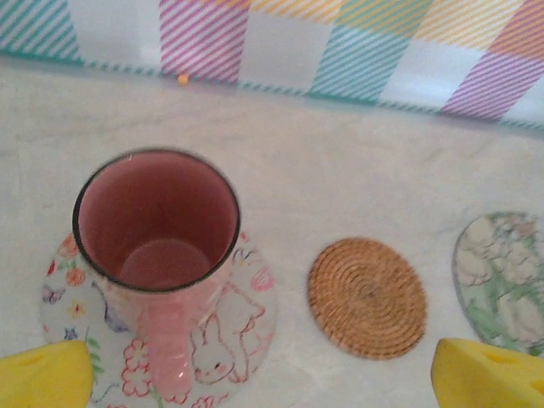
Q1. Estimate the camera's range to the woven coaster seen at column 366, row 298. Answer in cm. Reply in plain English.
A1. The distance from the camera to the woven coaster seen at column 366, row 298 is 32.8 centimetres.

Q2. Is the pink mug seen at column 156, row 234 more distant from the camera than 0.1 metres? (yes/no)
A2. yes

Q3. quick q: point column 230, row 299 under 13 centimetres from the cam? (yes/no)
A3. no

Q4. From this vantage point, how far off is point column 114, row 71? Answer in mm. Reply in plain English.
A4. Seen from the camera, point column 114, row 71 lies at a depth of 424 millimetres.

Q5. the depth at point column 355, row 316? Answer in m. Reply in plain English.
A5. Relative to the camera, point column 355, row 316 sits at a depth of 0.317 metres.

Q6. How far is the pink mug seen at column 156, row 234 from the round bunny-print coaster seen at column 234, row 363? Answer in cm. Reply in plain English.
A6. The straight-line distance between the pink mug seen at column 156, row 234 and the round bunny-print coaster seen at column 234, row 363 is 11.4 centimetres.

